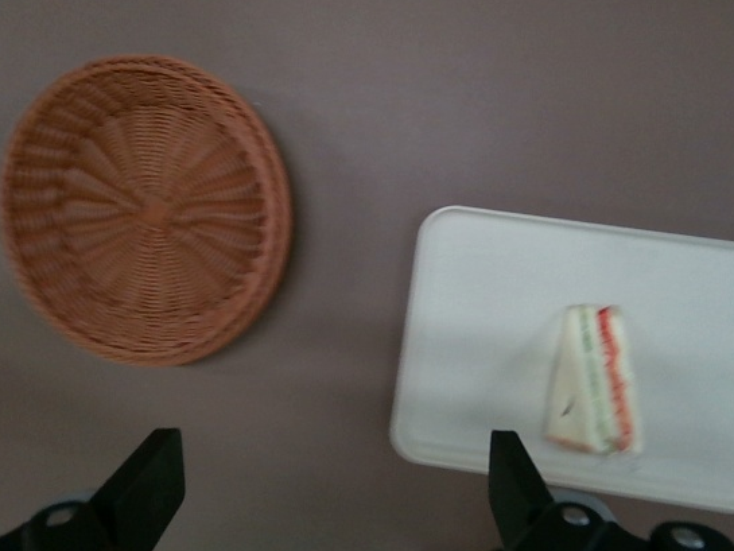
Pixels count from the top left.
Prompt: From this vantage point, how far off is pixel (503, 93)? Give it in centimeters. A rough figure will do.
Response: 50

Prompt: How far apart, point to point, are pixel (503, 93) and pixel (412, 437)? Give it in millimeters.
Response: 357

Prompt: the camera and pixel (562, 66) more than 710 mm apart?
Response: no

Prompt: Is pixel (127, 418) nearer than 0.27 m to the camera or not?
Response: no

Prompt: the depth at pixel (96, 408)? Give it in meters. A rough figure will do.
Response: 0.58

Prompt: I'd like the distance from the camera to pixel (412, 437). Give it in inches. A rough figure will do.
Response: 21

